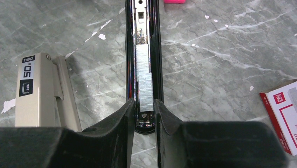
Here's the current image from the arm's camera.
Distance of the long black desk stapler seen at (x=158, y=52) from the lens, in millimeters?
Estimated at 165 mm.
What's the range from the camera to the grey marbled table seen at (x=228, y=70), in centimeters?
Depth: 16.7 cm.
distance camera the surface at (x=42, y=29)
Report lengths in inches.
I'd estimate 7.1 in.
